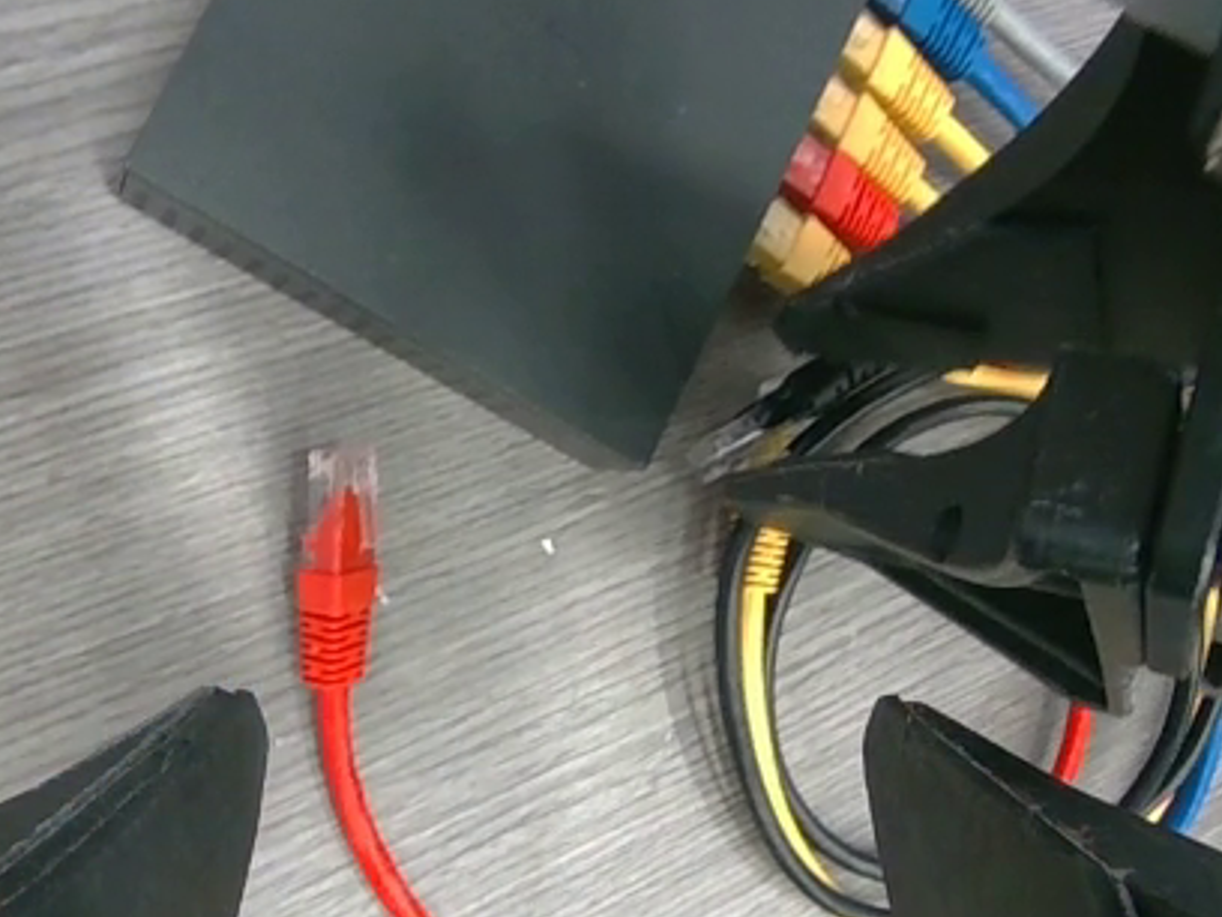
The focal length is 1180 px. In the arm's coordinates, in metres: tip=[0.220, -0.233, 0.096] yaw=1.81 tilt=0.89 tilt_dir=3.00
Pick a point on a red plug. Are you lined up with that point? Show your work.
Red plug: at (336, 582)
Where the gripper would land, going straight down: (388, 651)
Offset right in the image ≈ -0.013 m
Offset up in the image ≈ 0.014 m
Image right, in the arm's axes = (cos(yaw), sin(yaw)) = (cos(1.81), sin(1.81)) = (-0.237, 0.972)
Image up, in the arm's axes = (-sin(yaw), cos(yaw)) = (-0.972, -0.237)
Move = offset right * image right + offset up * image up = -0.013 * (-0.237, 0.972) + 0.014 * (-0.972, -0.237) = (-0.011, -0.016) m
Target = tip + move = (0.220, -0.233) + (-0.011, -0.016) = (0.209, -0.249) m
Distance to move = sqrt((-0.011)^2 + (-0.016)^2) = 0.019 m
Lined up (within 0.02 m)? 0.019 < 0.02, so yes
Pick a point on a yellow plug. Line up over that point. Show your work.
Yellow plug: at (876, 58)
Where the gripper would land, going straight down: (388, 651)
Offset right in the image ≈ 0.095 m
Offset up in the image ≈ 0.117 m
Image right, in the arm's axes = (cos(yaw), sin(yaw)) = (cos(1.81), sin(1.81)) = (-0.237, 0.972)
Image up, in the arm's axes = (-sin(yaw), cos(yaw)) = (-0.972, -0.237)
Move = offset right * image right + offset up * image up = 0.095 * (-0.237, 0.972) + 0.117 * (-0.972, -0.237) = (-0.136, 0.065) m
Target = tip + move = (0.220, -0.233) + (-0.136, 0.065) = (0.084, -0.168) m
Distance to move = sqrt((-0.136)^2 + 0.065^2) = 0.151 m
Lined up to begin with (within 0.02 m)? 0.151 >= 0.02, so no
